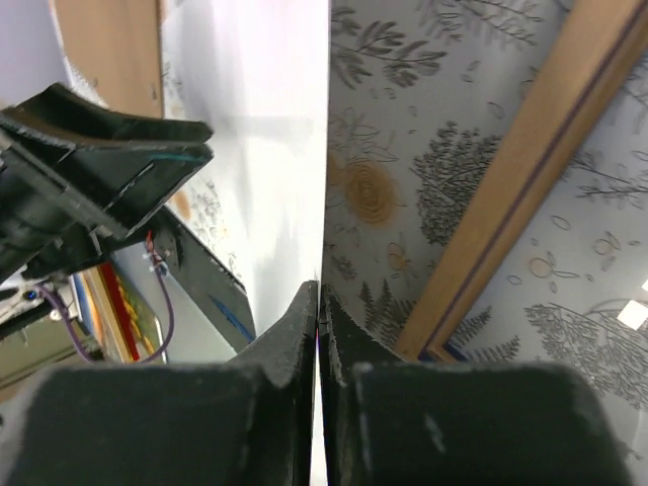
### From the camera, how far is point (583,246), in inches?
Its depth is about 6.0 inches.

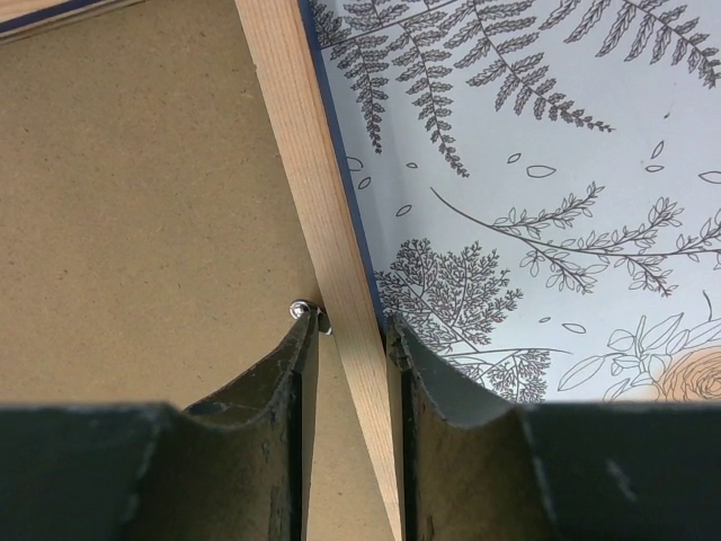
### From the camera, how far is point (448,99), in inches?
Its depth is about 5.1 inches.

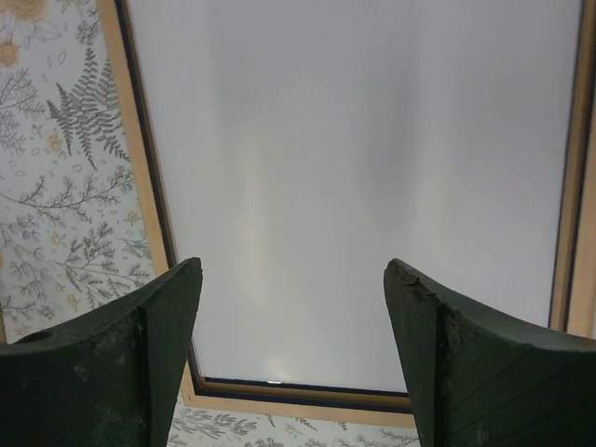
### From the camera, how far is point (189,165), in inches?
Its depth is about 12.0 inches.

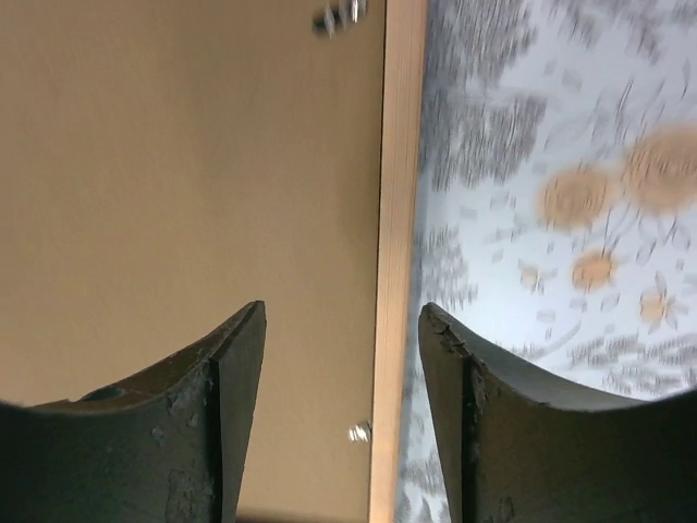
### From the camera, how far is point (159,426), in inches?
Its depth is about 2.6 inches.

